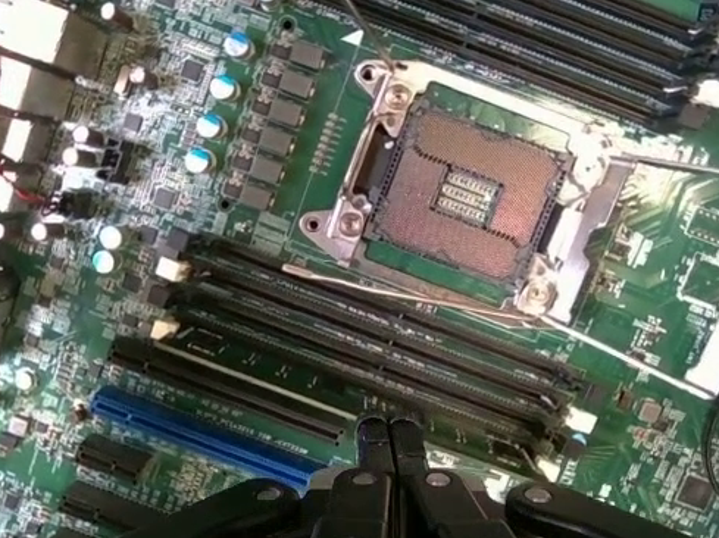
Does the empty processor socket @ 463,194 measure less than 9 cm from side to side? yes
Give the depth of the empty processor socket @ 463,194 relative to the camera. roughly 20.4 cm
